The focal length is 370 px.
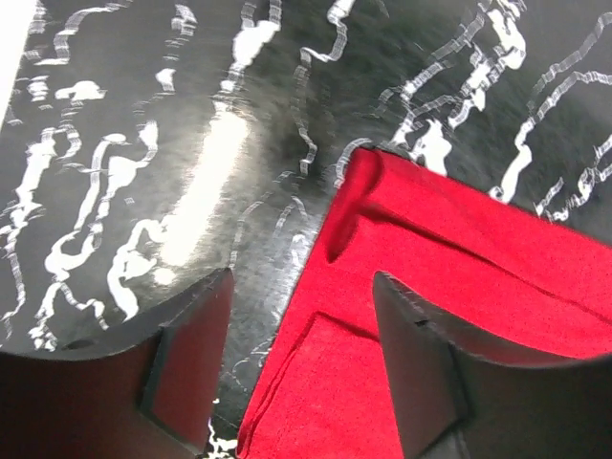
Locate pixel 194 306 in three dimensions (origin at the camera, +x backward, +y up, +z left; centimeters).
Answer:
(-10.2, -2.0, 3.1)

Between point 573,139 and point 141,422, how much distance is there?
268mm

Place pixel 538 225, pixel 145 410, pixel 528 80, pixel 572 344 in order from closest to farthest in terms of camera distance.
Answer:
pixel 145 410
pixel 528 80
pixel 538 225
pixel 572 344

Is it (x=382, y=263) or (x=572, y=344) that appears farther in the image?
(x=572, y=344)

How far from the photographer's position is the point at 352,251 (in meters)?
0.23

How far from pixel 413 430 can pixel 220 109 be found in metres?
0.19

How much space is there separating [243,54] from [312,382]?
0.22 m

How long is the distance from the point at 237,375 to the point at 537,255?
0.23 meters

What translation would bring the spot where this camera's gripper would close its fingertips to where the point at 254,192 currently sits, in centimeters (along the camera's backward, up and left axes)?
(-8.3, 4.4, 3.1)

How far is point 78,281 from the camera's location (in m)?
0.25

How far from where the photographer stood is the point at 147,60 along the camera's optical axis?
208 mm

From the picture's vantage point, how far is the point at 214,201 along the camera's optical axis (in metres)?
0.23

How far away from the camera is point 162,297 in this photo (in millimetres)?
251

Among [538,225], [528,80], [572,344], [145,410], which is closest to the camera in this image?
[145,410]

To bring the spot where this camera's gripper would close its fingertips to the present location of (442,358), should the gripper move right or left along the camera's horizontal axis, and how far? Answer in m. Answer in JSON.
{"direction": "right", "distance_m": 0.031}

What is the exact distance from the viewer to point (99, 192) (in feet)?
0.75

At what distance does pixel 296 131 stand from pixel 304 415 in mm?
207

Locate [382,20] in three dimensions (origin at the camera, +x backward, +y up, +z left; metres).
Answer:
(-0.205, 0.118, -0.041)

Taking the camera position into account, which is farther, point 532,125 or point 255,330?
point 255,330

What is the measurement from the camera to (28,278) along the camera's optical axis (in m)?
0.24

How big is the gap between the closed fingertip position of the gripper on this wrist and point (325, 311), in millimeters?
114

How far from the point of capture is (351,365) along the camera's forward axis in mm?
270

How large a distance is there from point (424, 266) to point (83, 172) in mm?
222

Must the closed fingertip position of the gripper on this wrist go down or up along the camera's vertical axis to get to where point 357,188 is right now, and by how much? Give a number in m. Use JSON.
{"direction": "up", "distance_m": 0.046}

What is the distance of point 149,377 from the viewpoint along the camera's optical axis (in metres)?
0.07

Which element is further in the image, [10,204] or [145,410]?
[10,204]

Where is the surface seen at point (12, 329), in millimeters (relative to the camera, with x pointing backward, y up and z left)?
(-255, -67, 204)
